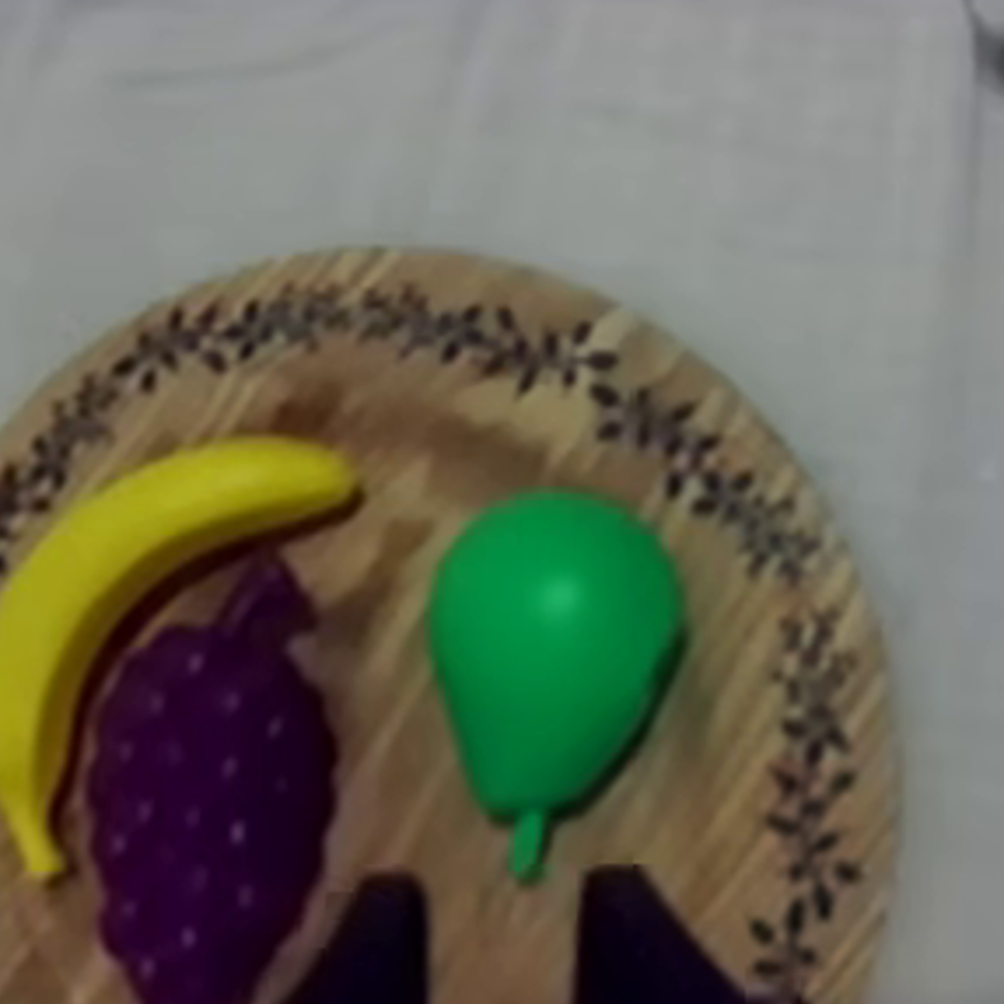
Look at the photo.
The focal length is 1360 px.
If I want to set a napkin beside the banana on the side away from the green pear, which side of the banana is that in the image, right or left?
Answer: left
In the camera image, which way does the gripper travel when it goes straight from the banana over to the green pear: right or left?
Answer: right
